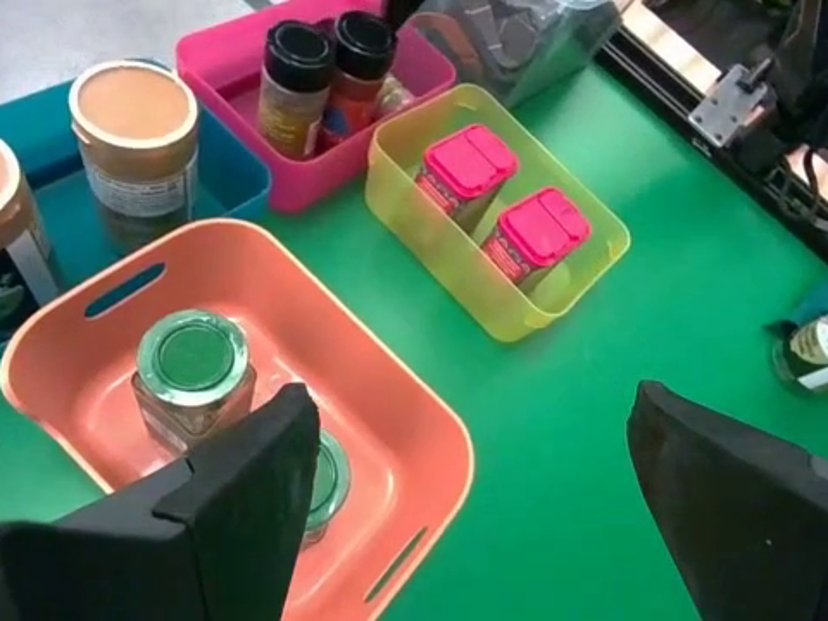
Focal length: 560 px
Going 90 mm along the direction the fingers point: short of the salmon tray at (383, 370) still?
Yes.
Where is the salmon tray at (383, 370) left-right relative to the gripper fingers, and how far (millimetres)? Reply in plain English.
I'd say 32 mm left.
